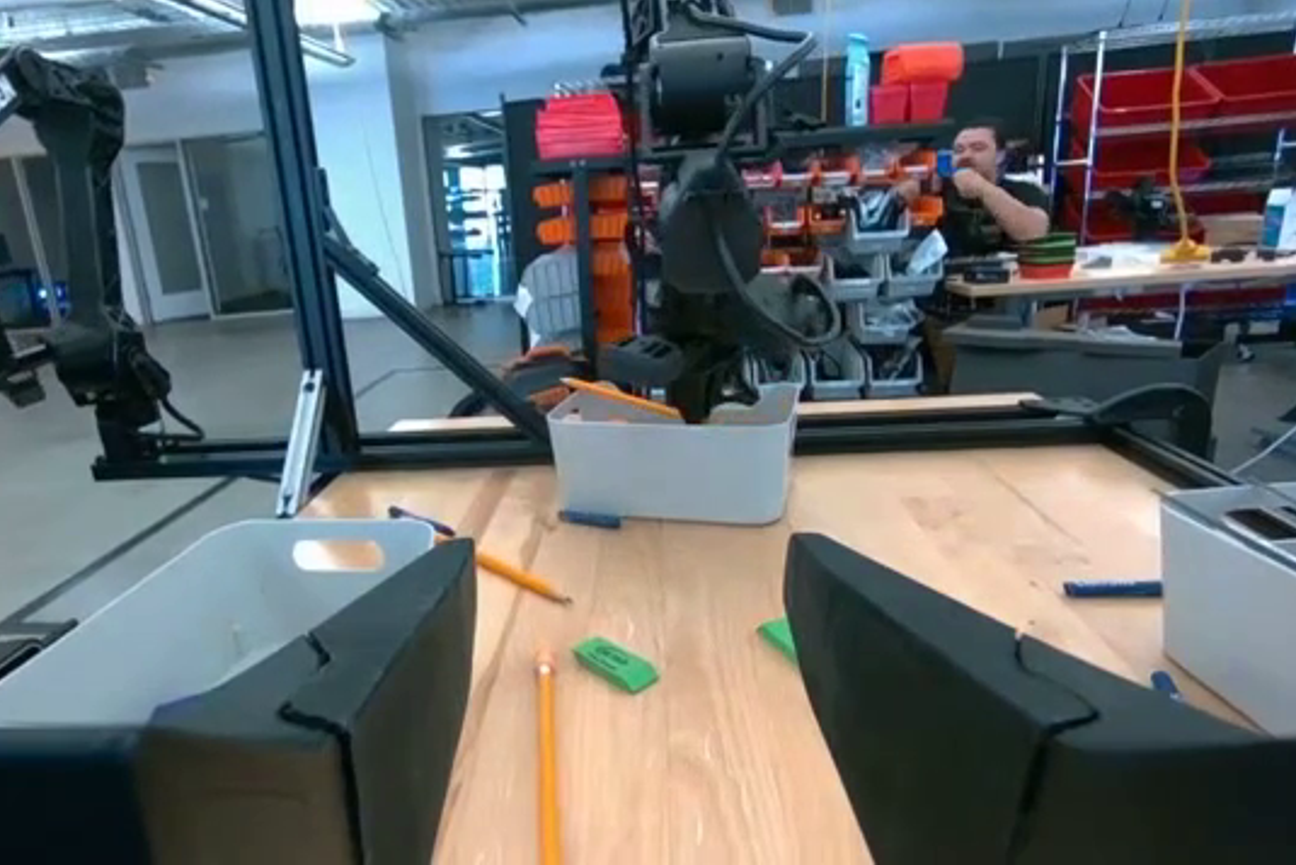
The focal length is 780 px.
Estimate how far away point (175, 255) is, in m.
4.93
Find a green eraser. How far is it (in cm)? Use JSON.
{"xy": [606, 657], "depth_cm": 43.2}
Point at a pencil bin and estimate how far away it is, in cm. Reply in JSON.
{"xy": [643, 466], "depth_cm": 60.2}
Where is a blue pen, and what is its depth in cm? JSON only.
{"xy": [1079, 587], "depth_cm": 46.0}
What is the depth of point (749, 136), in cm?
50.0
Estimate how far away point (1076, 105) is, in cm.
352.4
